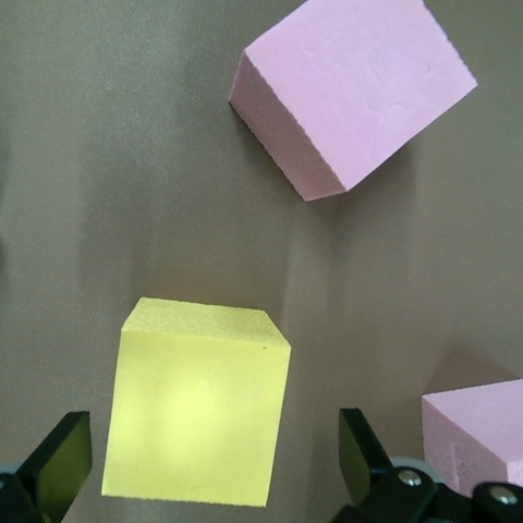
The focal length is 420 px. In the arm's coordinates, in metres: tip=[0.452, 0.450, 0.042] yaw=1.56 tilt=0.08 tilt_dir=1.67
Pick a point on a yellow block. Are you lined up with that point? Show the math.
Yellow block: at (196, 426)
Going straight down, the gripper lands at: (214, 416)
Offset right in the image ≈ -0.007 m
Offset up in the image ≈ 0.007 m (measured in the arm's xy plane; from this camera angle, the point appears below the landing spot)
Image right, in the arm's axes = (cos(yaw), sin(yaw)) = (cos(1.56), sin(1.56)) = (0.011, 1.000)
Image up, in the arm's axes = (-sin(yaw), cos(yaw)) = (-1.000, 0.011)
Move = offset right · image right + offset up · image up = -0.007 · (0.011, 1.000) + 0.007 · (-1.000, 0.011) = (-0.007, -0.007) m
Goal = tip + move = (0.452, 0.450) + (-0.007, -0.007) = (0.445, 0.443) m
Length of the move = √((-0.007)² + (-0.007)²) = 0.010 m
Lined up (within 0.02 m)? 0.010 < 0.02, so yes
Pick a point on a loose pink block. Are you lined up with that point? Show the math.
Loose pink block: at (349, 98)
Going straight down, the gripper lands at: (214, 416)
Offset right in the image ≈ 0.048 m
Offset up in the image ≈ 0.118 m
Image right, in the arm's axes = (cos(yaw), sin(yaw)) = (cos(1.56), sin(1.56)) = (0.011, 1.000)
Image up, in the arm's axes = (-sin(yaw), cos(yaw)) = (-1.000, 0.011)
Move = offset right · image right + offset up · image up = 0.048 · (0.011, 1.000) + 0.118 · (-1.000, 0.011) = (-0.117, 0.049) m
Goal = tip + move = (0.452, 0.450) + (-0.117, 0.049) = (0.335, 0.499) m
Length of the move = √((-0.117)² + 0.049²) = 0.127 m
Lined up (within 0.02 m)? 0.127 ≥ 0.02, so no
